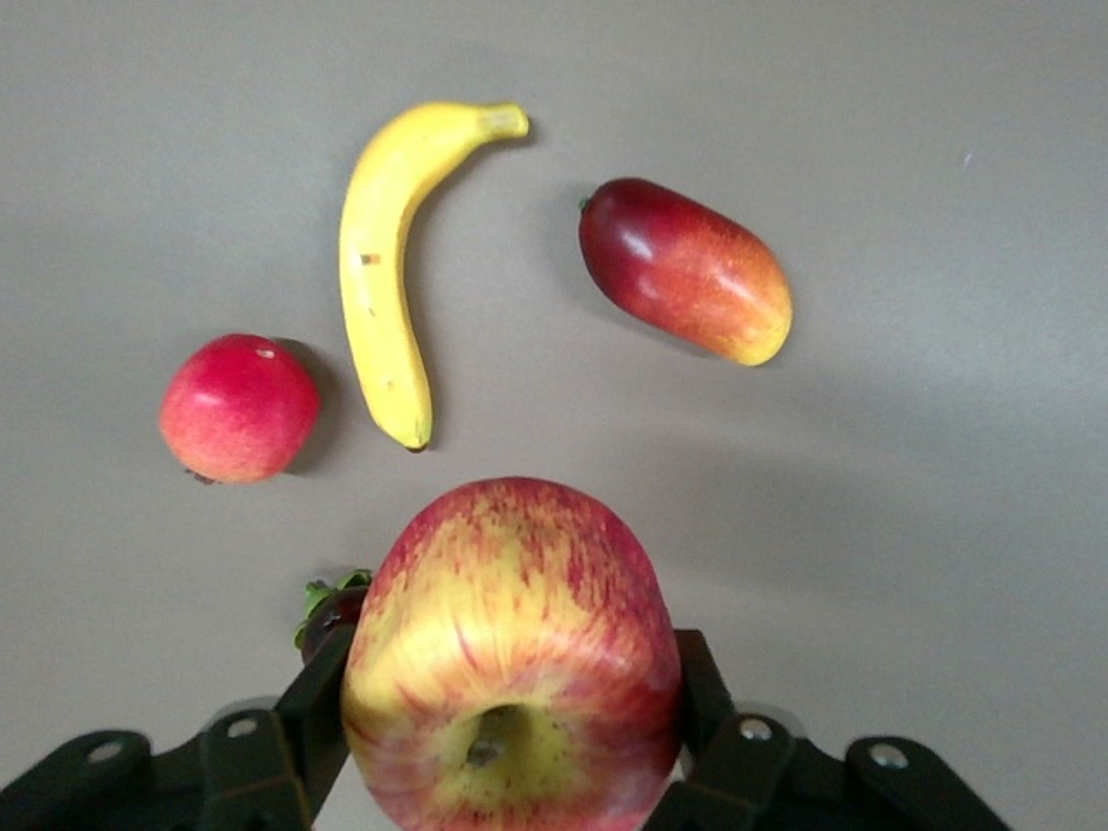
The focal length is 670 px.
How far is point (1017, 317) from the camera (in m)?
0.364
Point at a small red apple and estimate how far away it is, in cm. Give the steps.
Pixel: (239, 405)
Opposite edges: (184, 465), (292, 357)
Span in pixels = √((292 - 184)² + (465 - 357)²) = 153 px
True span ≈ 7.6 cm
Depth = focal length · true span / span in pixels = 670 · 7.6 / 153 = 33.3 cm
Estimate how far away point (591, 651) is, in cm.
11.7
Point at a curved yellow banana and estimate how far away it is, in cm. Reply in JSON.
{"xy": [428, 139], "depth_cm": 33.7}
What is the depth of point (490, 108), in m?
0.342
